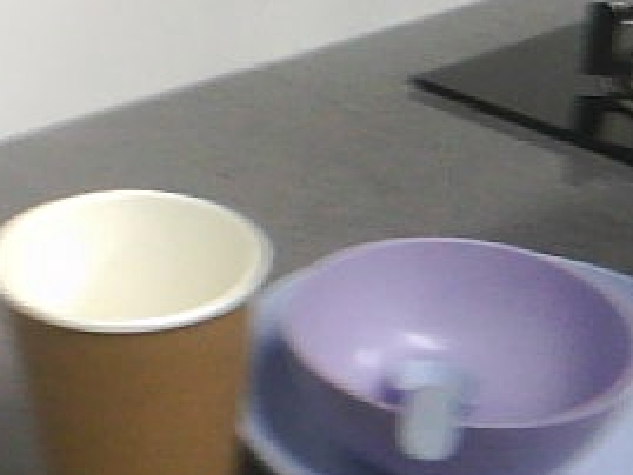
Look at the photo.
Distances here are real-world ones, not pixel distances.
[INFO] the point at (107, 238) ↔ the point at (15, 92) distance: 39.2 cm
[INFO] range the bowl @ (478, 344) to the point at (17, 85): 38.6 cm
